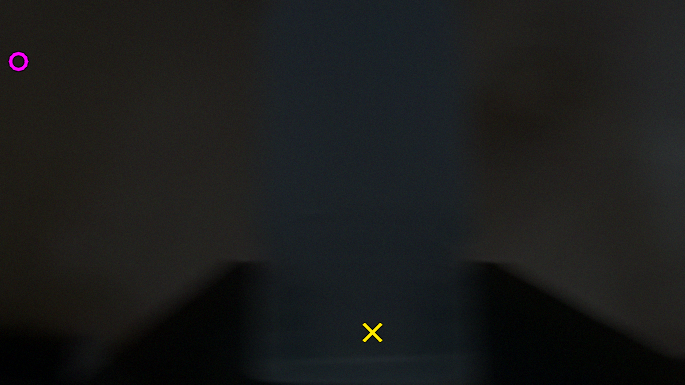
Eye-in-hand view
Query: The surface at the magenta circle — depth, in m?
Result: Roughly 0.139 m.
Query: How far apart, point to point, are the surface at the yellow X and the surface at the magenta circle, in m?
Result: It comes to 0.092 m.
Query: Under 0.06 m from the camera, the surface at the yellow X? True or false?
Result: false
